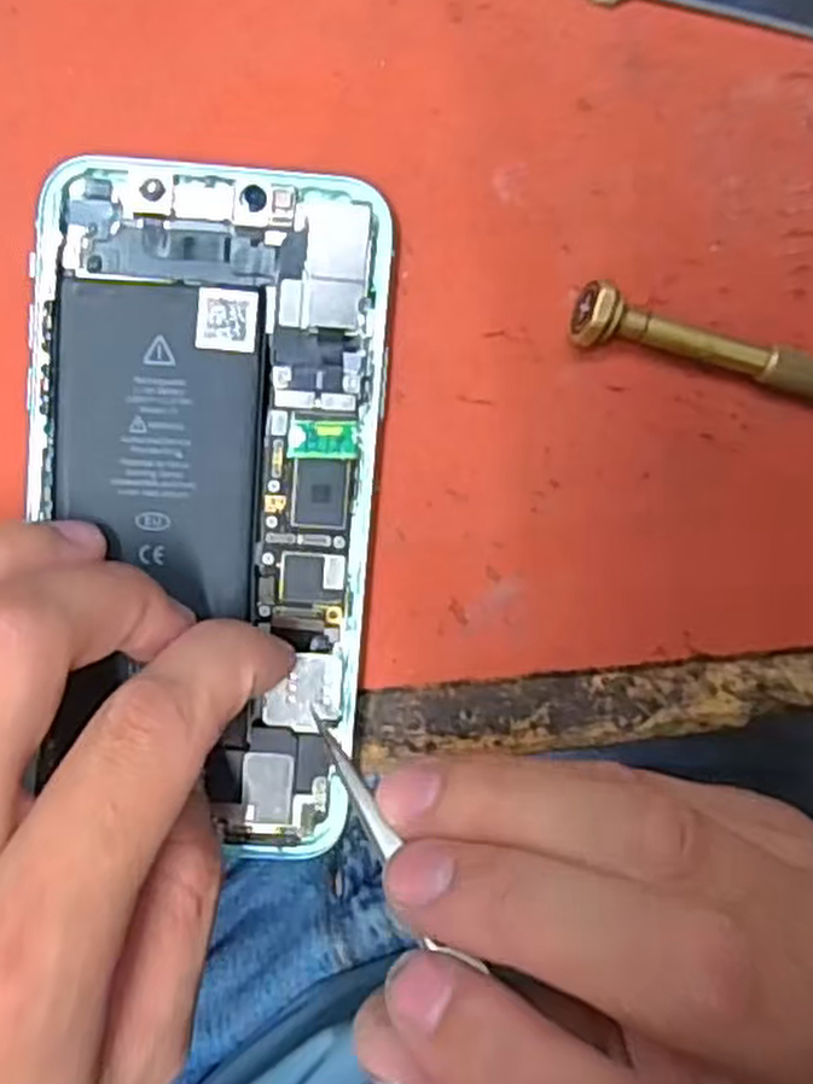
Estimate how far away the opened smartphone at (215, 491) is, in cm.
20.4
